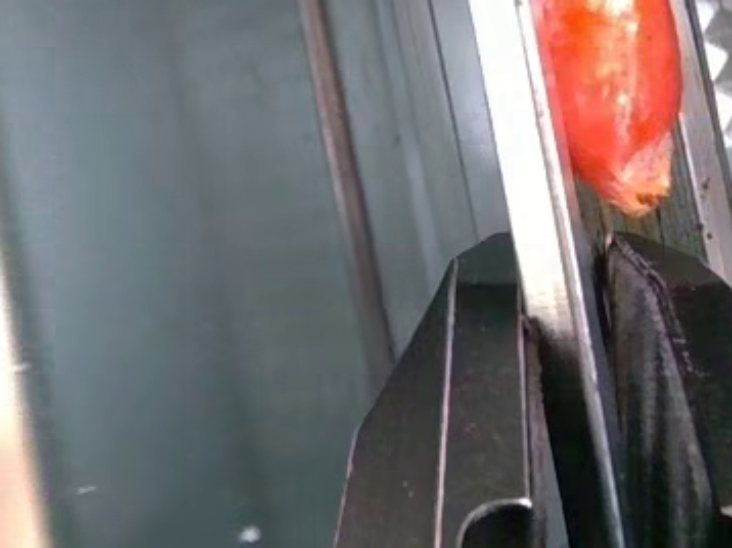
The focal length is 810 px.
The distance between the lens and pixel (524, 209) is 0.080 meters.
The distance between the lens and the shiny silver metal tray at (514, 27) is 0.084 meters.
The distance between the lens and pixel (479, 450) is 0.062 meters.
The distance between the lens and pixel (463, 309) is 0.076 meters.
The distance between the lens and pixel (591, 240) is 0.082 meters.
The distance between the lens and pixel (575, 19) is 0.087 meters.
